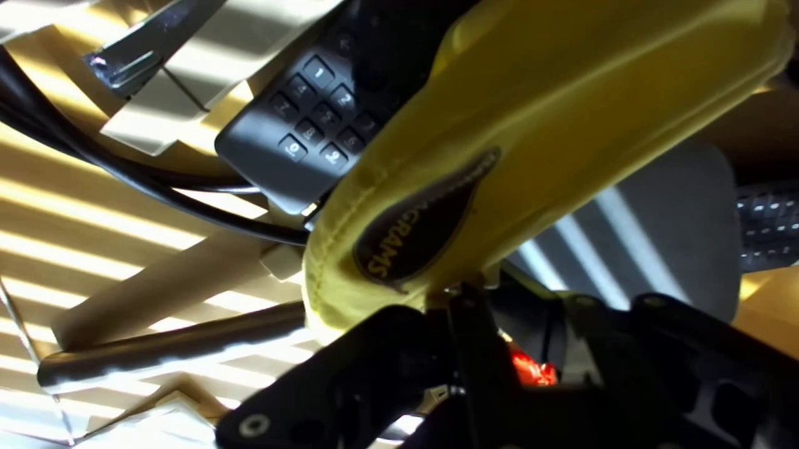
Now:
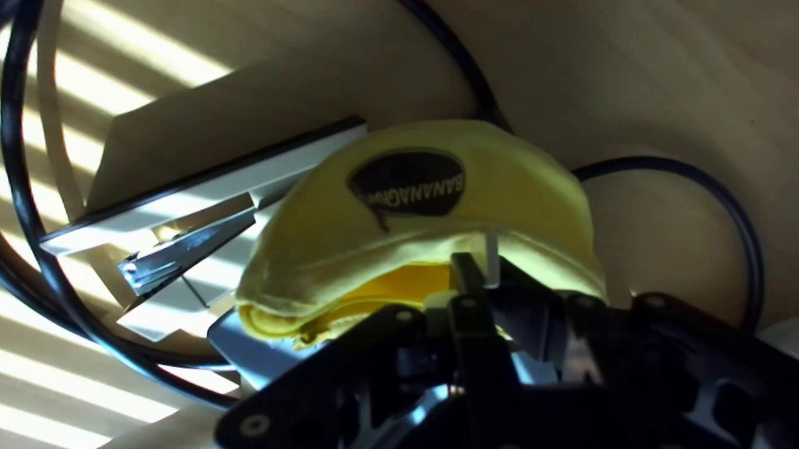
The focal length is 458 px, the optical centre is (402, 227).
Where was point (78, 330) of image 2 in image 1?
[70, 150]
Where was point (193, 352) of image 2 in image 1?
[206, 172]
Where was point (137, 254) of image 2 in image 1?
[104, 44]
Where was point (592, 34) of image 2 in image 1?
out of view
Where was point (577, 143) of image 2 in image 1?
out of view
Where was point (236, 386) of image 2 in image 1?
[264, 211]
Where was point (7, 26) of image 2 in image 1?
out of view
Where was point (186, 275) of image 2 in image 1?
[169, 68]
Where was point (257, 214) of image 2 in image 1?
out of view
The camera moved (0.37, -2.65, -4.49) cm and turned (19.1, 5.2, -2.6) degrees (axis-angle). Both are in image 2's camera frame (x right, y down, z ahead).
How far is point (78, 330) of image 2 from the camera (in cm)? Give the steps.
Same point in image 1: (70, 150)
Lens distortion: small
Corrected for the turn = (70, 150) rotated by (-19.1, -5.2, 2.6) degrees = (5, 287)
Disparity in x = 5 − 78 = -73 px
Pixels from centre = 5 − 402 = -397 px
Depth = (focal length × move right − pixels from centre × move ahead) / disparity = (458 × 0.37 − (-397) × (-4.49)) / (-73) = (169.46 − 1782.53) / (-73) = -1613.07 / (-73) = 22.1 cm
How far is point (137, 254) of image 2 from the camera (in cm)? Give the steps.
Same point in image 1: (104, 44)
Lens distortion: small
Corrected for the turn = (104, 44) rotated by (-19.1, -5.2, 2.6) degrees = (73, 186)
Disparity in y = 186 − 254 = -68 px
Pixels from centre = 186 − 227 = -41 px
Depth = (focal length × move down − pixels from centre × move ahead) / disparity = (458 × (-2.65) − (-41) × (-4.49)) / (-68) = (-1213.7 − 184.09) / (-68) = -1397.79 / (-68) = 20.6 cm
